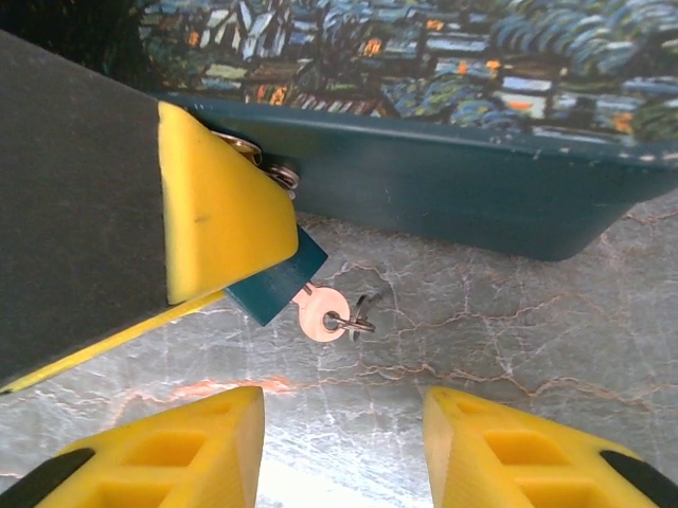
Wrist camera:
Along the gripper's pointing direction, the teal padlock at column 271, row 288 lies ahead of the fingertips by 22 mm.
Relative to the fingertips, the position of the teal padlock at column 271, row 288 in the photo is higher.
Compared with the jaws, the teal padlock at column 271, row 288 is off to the left.
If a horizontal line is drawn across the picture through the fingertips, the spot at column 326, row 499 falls below it.
